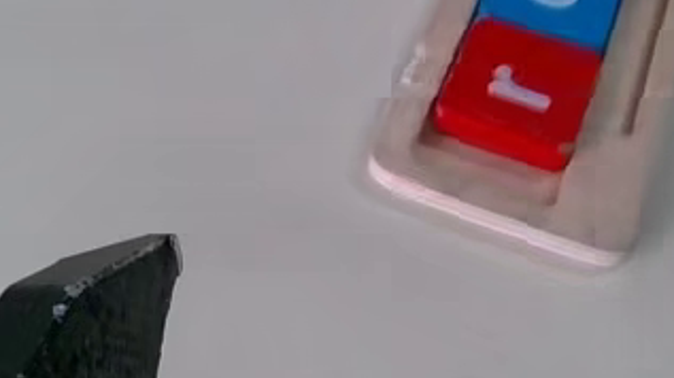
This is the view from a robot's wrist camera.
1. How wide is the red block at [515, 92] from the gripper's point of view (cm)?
That'd be about 3.1 cm.
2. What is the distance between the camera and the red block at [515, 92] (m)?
The red block at [515, 92] sits about 0.184 m away.
